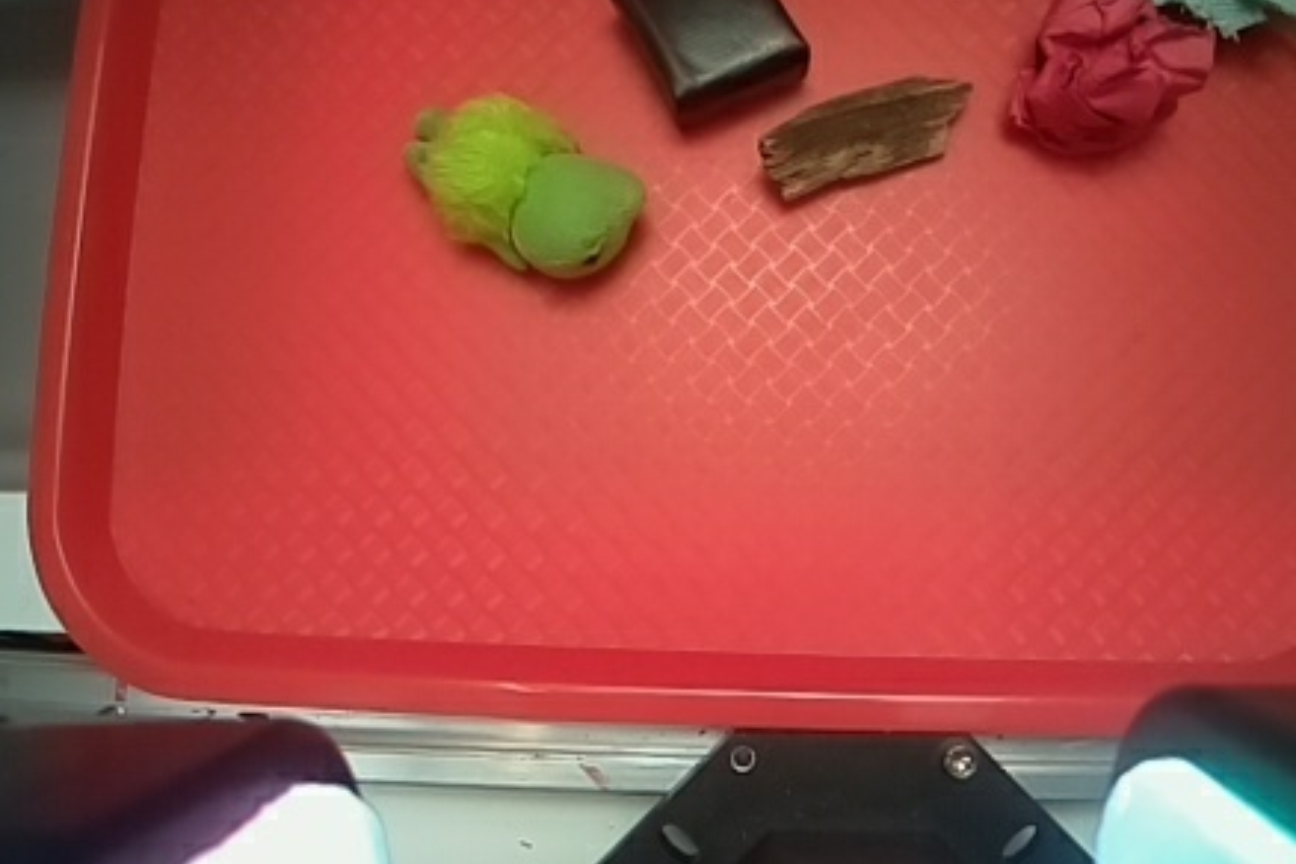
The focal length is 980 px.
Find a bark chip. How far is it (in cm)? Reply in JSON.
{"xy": [865, 134], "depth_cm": 29.2}
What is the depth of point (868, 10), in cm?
30.2
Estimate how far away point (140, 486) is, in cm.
29.4
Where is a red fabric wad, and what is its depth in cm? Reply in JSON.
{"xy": [1111, 60], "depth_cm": 27.0}
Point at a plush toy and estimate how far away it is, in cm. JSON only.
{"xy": [525, 187], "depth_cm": 27.1}
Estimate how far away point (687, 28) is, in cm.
28.1
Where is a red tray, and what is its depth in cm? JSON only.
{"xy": [690, 682], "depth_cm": 27.3}
